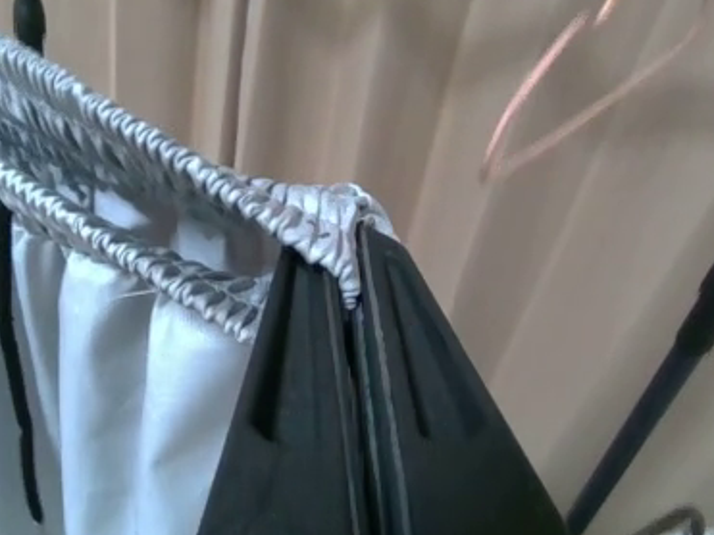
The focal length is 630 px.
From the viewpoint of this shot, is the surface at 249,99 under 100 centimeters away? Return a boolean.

True

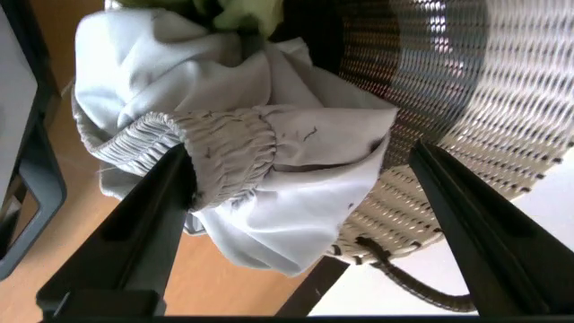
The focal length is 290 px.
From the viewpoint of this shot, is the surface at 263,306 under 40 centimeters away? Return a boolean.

False

